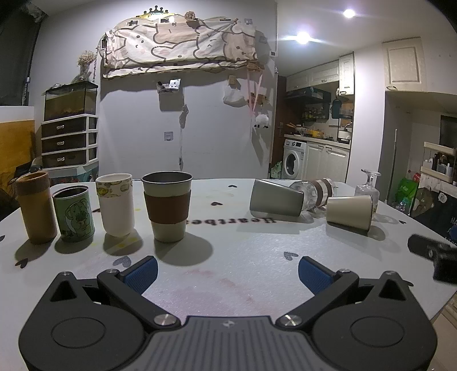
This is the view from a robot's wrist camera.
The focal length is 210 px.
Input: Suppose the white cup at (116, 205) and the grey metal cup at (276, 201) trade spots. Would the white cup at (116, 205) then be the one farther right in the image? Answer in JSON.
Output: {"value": "yes"}
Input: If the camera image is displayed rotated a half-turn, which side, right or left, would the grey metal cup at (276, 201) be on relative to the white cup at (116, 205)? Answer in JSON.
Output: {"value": "left"}
